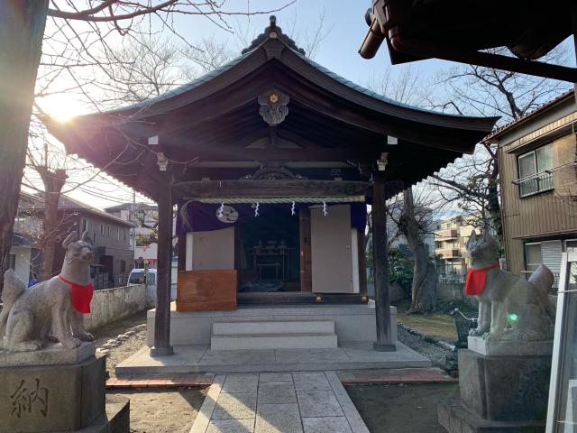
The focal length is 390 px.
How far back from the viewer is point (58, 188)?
6.75 m

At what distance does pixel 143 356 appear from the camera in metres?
6.49

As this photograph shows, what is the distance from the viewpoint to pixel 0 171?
2502 millimetres

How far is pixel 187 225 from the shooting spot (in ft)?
27.6

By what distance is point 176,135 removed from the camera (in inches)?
254

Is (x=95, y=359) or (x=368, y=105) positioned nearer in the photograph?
(x=95, y=359)

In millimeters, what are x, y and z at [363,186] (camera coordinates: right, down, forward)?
(1390, -558, 7168)

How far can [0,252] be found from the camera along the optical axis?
262 centimetres

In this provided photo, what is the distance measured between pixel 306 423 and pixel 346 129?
15.4 ft

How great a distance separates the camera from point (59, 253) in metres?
23.4

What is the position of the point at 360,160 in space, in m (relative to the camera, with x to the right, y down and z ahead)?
(1.32, -1.04, 7.15)

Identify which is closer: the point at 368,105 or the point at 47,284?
the point at 47,284

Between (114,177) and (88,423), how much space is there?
5643 mm

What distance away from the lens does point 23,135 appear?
2.64m

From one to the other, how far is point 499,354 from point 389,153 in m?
4.18

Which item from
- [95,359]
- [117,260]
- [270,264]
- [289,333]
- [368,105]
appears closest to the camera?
[95,359]

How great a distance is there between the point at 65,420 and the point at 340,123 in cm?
557

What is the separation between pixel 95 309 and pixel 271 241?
5406 mm

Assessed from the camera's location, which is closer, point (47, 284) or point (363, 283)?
point (47, 284)

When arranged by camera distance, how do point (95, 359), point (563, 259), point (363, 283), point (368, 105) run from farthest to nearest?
point (363, 283)
point (368, 105)
point (95, 359)
point (563, 259)

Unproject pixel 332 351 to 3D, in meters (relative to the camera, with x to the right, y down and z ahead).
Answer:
(0.77, 2.38, 6.87)

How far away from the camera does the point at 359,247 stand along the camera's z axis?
353 inches

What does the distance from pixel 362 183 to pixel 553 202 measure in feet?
31.4
